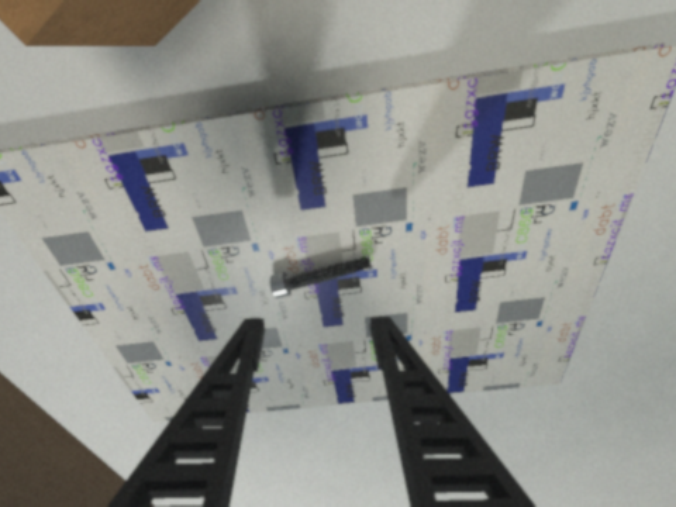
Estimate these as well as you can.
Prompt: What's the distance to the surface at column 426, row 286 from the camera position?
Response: Roughly 13.3 centimetres.

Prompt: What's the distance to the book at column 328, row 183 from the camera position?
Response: Roughly 10.7 centimetres.

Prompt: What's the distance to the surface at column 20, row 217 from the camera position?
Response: Roughly 10.7 centimetres.

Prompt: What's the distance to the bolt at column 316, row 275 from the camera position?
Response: Roughly 11.9 centimetres.

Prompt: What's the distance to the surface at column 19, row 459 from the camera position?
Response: Roughly 180.7 centimetres.

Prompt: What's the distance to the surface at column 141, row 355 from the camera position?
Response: Roughly 14.5 centimetres.

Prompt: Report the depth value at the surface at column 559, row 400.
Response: That's 19.5 centimetres.

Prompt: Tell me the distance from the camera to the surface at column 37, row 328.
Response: About 14.6 centimetres.

